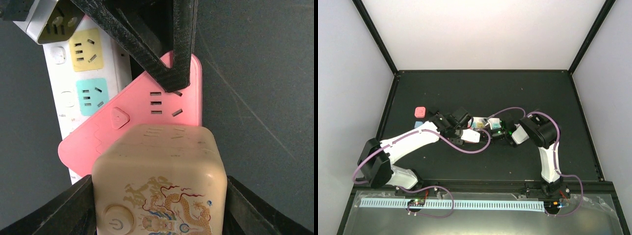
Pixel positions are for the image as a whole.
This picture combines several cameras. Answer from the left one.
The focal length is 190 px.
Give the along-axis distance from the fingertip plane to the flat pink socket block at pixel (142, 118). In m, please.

0.048 m.

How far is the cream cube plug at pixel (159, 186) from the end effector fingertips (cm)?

2.2 cm.

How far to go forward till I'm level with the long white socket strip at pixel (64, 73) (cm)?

11.3 cm.

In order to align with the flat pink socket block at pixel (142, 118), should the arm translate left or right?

Left.

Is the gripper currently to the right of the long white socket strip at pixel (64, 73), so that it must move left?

Yes.

